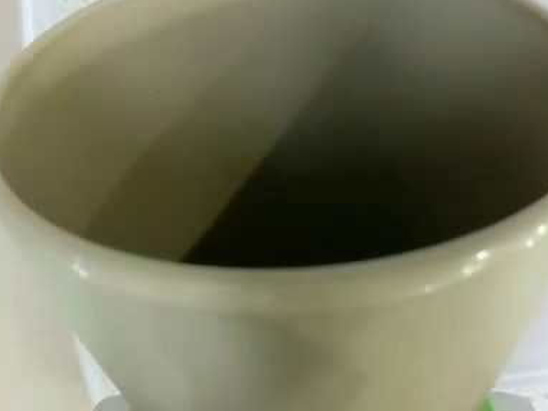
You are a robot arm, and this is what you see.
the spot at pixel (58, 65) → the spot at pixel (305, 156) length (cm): 6.1
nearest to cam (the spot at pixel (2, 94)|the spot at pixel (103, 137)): spot at pixel (2, 94)
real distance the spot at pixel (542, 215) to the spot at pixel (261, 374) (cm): 3.3
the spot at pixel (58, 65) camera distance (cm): 8.7
